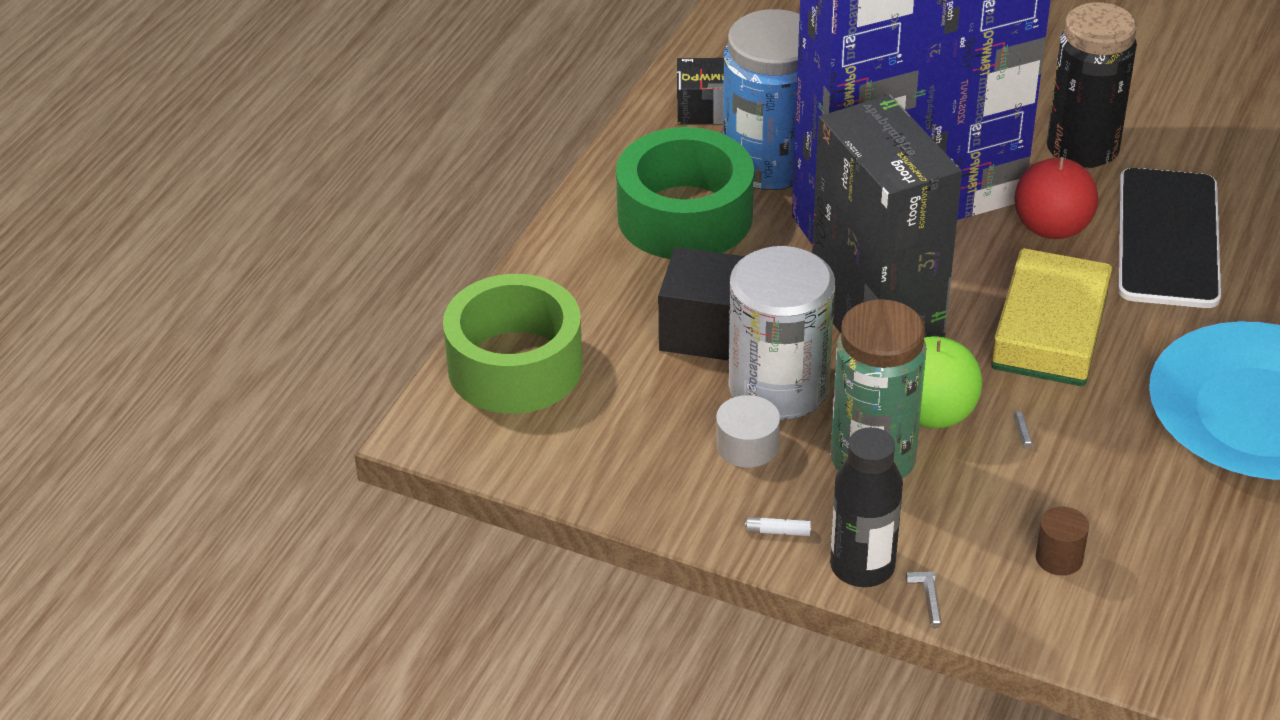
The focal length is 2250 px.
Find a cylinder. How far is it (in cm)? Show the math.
Position in the image: (1062, 541)
Edges: (1056, 574), (1067, 507)
Size in the image = sqrt((1067 - 1056)^2 + (574 - 507)^2) = 68 px
Physical size ≈ 4.6 cm
Depth = focal length * physical size / size in the image = 2250 * 4.6 / 68 = 152.2 cm
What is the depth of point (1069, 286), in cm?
169.2
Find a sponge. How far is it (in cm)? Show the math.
Position in the image: (1051, 317)
Edges: (1003, 307), (1099, 326)
Size in the image = sqrt((1099 - 1003)^2 + (326 - 307)^2) = 98 px
Physical size ≈ 7.2 cm
Depth = focal length * physical size / size in the image = 2250 * 7.2 / 98 = 165.3 cm
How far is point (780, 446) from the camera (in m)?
1.619
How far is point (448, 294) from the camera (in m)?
2.957
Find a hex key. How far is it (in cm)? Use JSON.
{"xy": [929, 594], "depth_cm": 150.6}
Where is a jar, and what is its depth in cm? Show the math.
Position in the image: (879, 378)
Edges: (835, 383), (922, 391)
Size in the image = sqrt((922 - 835)^2 + (391 - 383)^2) = 87 px
Physical size ≈ 5.9 cm
Depth = focal length * physical size / size in the image = 2250 * 5.9 / 87 = 152.6 cm
